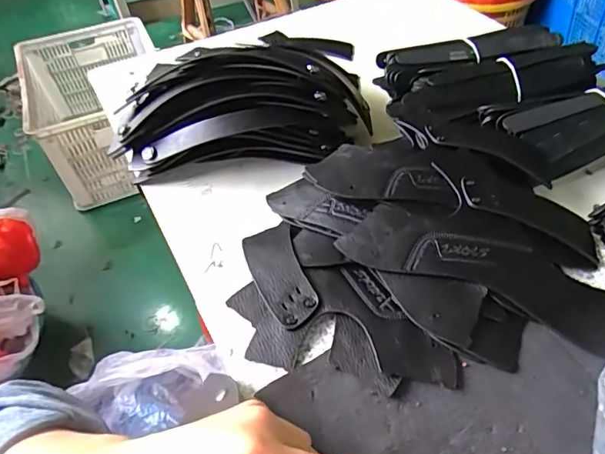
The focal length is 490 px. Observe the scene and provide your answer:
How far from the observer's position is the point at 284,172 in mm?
507

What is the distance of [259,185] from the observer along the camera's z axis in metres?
0.50

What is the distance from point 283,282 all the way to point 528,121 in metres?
0.26

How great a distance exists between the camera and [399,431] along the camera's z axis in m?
0.28

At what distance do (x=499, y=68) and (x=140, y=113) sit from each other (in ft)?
1.22

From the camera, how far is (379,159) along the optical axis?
1.324ft

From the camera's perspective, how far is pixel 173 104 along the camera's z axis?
0.48 metres

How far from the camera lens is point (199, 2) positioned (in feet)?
6.36

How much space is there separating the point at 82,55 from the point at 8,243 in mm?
1129

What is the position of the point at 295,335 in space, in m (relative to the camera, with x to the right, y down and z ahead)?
(-0.004, 0.075, 0.340)

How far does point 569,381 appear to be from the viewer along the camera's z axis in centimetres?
29.4

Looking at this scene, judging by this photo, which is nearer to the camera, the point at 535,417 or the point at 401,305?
the point at 535,417

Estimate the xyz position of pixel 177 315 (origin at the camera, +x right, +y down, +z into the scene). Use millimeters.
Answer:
(-339, 246, 1387)

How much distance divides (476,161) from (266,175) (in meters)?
0.22

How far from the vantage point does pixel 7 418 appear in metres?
0.25

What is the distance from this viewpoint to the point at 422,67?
1.723ft

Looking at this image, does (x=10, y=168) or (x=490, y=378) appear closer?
(x=490, y=378)

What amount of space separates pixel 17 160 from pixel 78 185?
530 mm

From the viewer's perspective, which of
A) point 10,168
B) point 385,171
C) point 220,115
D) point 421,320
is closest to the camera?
point 421,320

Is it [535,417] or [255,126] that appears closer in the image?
[535,417]

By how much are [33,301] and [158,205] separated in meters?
0.81

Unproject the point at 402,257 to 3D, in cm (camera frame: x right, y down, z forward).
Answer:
(7.2, 2.2, 34.9)

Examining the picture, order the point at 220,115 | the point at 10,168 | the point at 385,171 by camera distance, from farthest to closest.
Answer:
1. the point at 10,168
2. the point at 220,115
3. the point at 385,171
